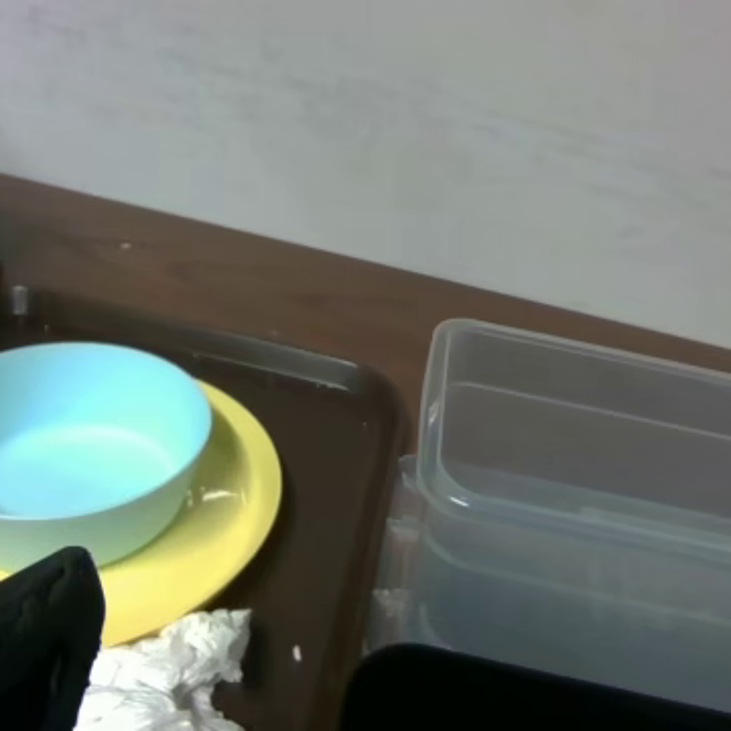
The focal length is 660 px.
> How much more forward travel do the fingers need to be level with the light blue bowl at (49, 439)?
About 0.205 m along the axis.
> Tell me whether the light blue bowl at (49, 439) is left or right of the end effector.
Left, no doubt.
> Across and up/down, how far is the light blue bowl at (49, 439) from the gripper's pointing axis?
Move the gripper 0.180 m left and 0.097 m down.
